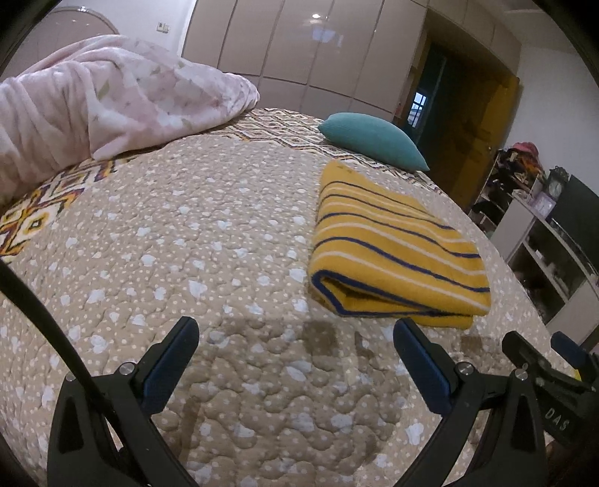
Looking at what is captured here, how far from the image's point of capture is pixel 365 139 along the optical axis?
2.288 feet

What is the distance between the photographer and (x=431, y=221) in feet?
0.804

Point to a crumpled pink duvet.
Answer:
(105, 100)

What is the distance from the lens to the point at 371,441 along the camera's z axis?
0.107m

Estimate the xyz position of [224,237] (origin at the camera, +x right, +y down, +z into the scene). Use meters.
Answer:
(-0.075, -0.015, 0.234)

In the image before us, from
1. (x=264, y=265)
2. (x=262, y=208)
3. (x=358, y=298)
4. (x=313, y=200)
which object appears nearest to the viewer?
(x=358, y=298)

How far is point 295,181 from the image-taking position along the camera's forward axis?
393mm

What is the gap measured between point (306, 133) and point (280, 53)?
1.399 metres

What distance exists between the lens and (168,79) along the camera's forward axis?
1.220 feet

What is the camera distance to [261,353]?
0.150m

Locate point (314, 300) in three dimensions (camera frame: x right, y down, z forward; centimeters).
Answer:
(1.7, 4.2, 19.8)

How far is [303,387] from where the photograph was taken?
134 millimetres

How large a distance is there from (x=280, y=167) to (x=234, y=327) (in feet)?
1.171

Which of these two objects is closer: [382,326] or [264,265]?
[382,326]

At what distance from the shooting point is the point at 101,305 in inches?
5.14

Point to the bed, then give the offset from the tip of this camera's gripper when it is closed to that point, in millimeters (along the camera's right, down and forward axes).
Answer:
(210,232), offset (-91, -55, 103)

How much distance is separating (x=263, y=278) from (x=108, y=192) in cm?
26.5

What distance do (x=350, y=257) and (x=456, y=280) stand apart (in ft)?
0.438

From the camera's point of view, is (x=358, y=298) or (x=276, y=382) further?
(x=358, y=298)
